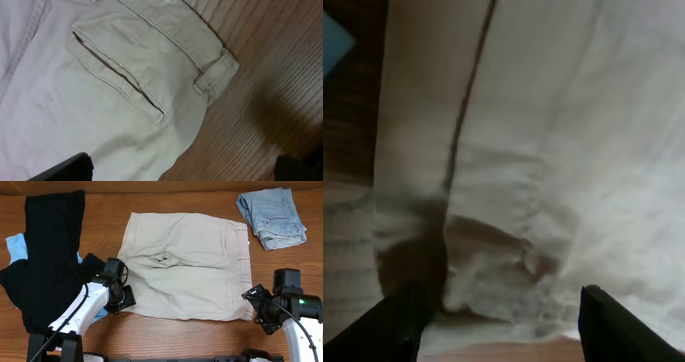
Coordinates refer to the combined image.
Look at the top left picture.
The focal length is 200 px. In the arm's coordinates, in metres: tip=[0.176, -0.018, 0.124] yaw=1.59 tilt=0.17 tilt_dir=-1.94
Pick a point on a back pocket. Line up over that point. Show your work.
Back pocket: pixel (116, 75)
Going straight down, the gripper lands at: (202, 81)
Gap right in the picture ~ -0.103 m
Gap up in the picture ~ 0.002 m
Picture right, in the arm's axes = (cos(yaw), sin(yaw)) = (cos(1.59), sin(1.59)) = (-0.019, 1.000)
Picture up, in the arm's axes = (-sin(yaw), cos(yaw)) = (-1.000, -0.019)
Move = gap right * picture right + gap up * picture up = -0.103 * (-0.019, 1.000) + 0.002 * (-1.000, -0.019) = (0.000, -0.103) m
Target = tip + move = (0.176, -0.018) + (0.000, -0.103) = (0.176, -0.121) m
Distance to move = sqrt(0.000**2 + (-0.103)**2) = 0.103 m
Lined up before the move (within 0.02 m)? 0.103 >= 0.02, so no
